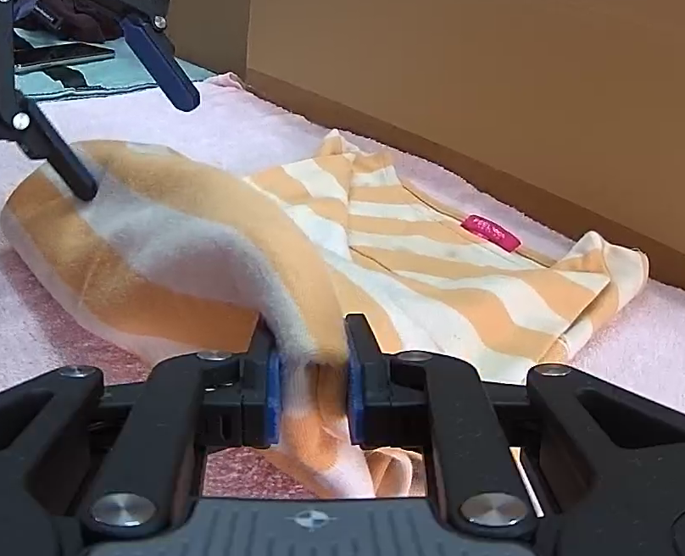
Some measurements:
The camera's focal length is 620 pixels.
Measured in 3D, the distance from the spot at pixel (125, 129) to the spot at pixel (628, 99) is 38.5 centimetres.
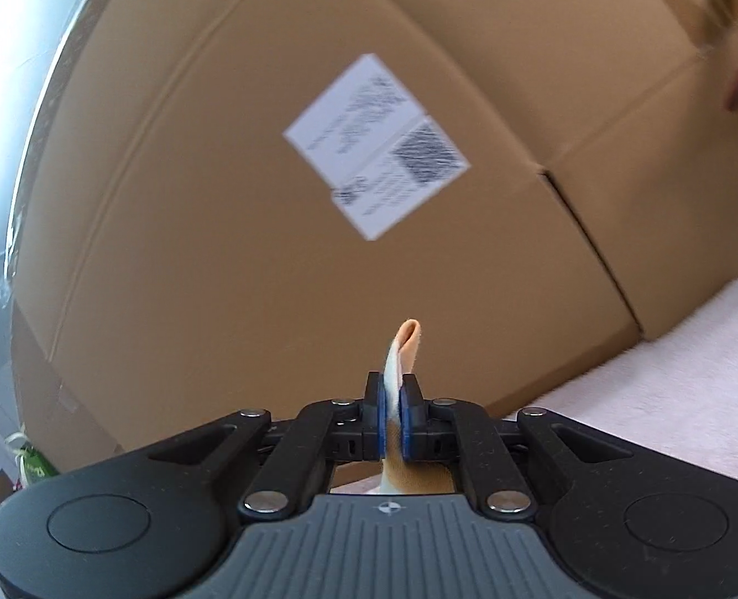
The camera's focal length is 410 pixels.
Measured in 3D, the distance from the spot at pixel (537, 555) to the spot at pixel (716, 323) is 33.5 centimetres.
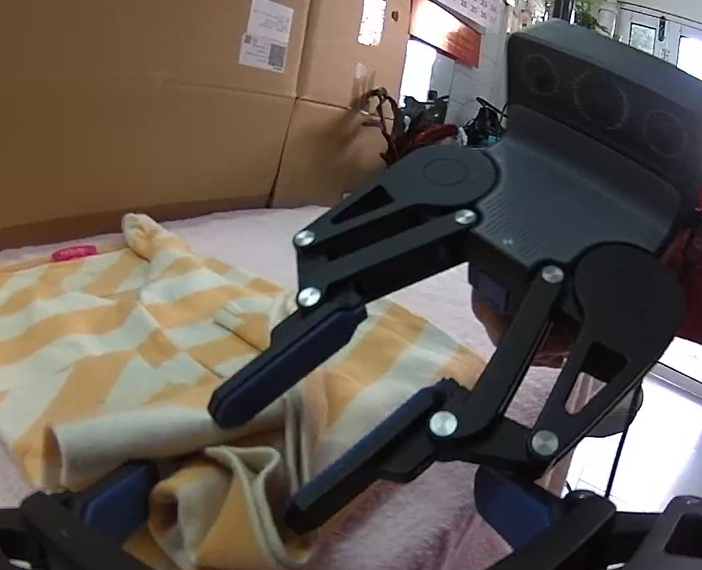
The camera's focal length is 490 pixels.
Measured in 3D, the distance from the spot at pixel (567, 27) to the spot at pixel (562, 526) is 16.5 centimetres.
